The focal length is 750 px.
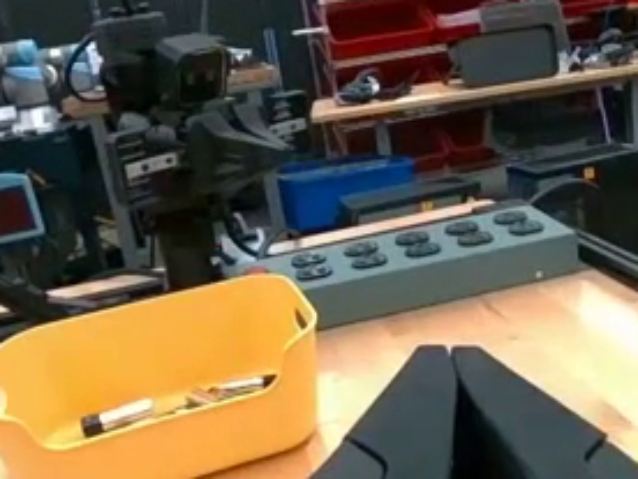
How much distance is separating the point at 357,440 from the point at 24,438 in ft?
1.319

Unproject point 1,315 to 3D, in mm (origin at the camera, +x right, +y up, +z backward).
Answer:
(-310, -75, -763)

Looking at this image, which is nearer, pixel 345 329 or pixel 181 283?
pixel 345 329

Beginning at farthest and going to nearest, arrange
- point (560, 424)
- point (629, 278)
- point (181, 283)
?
1. point (181, 283)
2. point (629, 278)
3. point (560, 424)

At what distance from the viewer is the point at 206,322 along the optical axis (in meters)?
0.557

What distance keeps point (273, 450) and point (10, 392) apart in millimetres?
185

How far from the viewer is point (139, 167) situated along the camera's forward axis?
0.560 metres

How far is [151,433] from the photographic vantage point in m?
0.440

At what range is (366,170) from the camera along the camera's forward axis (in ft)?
8.823

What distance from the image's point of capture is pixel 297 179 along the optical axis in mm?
2642

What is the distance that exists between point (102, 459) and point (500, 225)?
0.424 meters

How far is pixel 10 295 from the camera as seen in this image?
0.736 m

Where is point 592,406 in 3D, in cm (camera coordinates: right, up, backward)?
(17.2, -10.4, -45.8)

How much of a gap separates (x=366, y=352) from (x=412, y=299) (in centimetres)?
8.4

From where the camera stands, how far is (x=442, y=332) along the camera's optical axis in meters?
0.606

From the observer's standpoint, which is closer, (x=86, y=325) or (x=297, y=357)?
(x=297, y=357)

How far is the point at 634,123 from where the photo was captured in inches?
127.36

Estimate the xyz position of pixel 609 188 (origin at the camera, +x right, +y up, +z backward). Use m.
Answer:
(0.953, 0.167, -2.401)

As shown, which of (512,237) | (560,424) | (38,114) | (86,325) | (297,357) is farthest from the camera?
(38,114)

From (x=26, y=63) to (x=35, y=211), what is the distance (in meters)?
0.535

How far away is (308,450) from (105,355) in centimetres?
17.1

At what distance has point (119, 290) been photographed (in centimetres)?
80.9

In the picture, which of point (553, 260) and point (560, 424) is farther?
point (553, 260)
